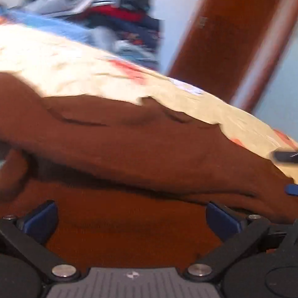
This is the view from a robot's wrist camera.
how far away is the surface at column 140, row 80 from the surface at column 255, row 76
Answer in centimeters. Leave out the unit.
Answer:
244.2
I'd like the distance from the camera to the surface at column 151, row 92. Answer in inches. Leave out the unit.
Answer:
18.6
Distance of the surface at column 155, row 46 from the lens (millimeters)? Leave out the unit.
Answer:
2025
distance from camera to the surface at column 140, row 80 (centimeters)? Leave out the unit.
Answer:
51.6
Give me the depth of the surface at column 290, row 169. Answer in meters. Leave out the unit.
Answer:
0.472
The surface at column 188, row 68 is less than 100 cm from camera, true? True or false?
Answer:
False.
